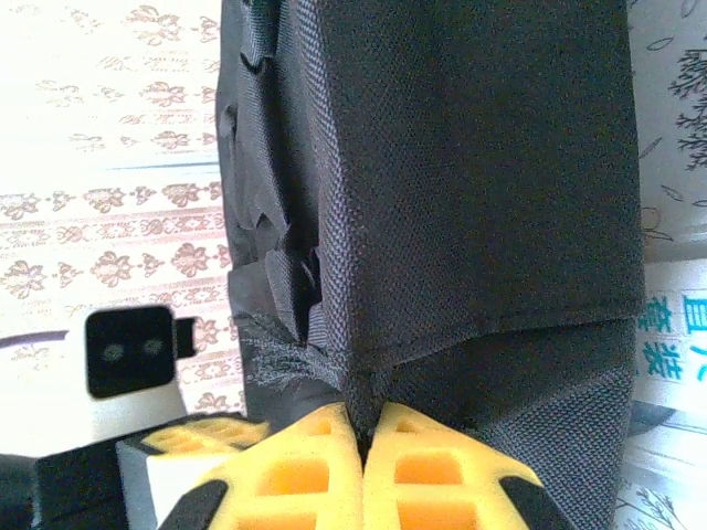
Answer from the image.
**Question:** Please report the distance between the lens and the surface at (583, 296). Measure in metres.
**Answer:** 0.106 metres from the camera.

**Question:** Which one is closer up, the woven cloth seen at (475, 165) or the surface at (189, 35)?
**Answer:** The woven cloth seen at (475, 165) is closest.

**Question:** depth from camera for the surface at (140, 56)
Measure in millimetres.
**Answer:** I'd estimate 543 millimetres.

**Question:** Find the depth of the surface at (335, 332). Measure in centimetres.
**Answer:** Roughly 8.0 centimetres from the viewpoint.

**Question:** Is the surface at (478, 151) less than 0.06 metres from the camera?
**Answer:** No.

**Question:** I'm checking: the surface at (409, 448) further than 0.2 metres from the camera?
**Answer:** No.

